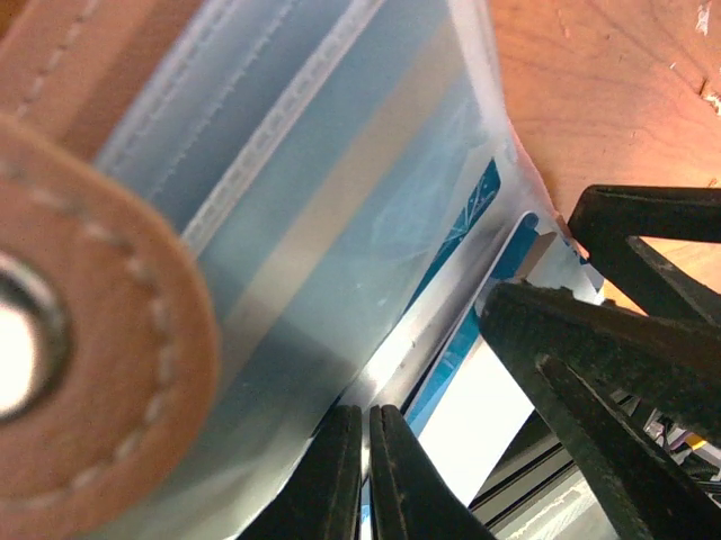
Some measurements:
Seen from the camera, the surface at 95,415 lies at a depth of 0.060 m.
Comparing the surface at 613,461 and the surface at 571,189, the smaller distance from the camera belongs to the surface at 613,461.
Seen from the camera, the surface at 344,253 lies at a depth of 0.075 m.
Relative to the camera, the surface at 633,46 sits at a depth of 0.106 m.
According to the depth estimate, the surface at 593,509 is 0.338 m from the camera.
